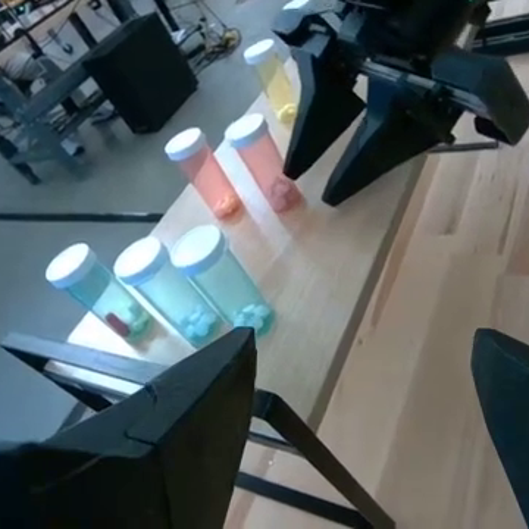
Zoomed in at the bottom of this image and scrolling up, which of the white cap located at [199, 250] or the pink bottle located at [247, 132] comes into view first? Answer in JSON. Answer: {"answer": "the white cap"}
If someone said the camera shows the white cap located at [199, 250] on the gripper's left, would you disagree or agree? Answer in JSON. Answer: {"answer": "agree"}
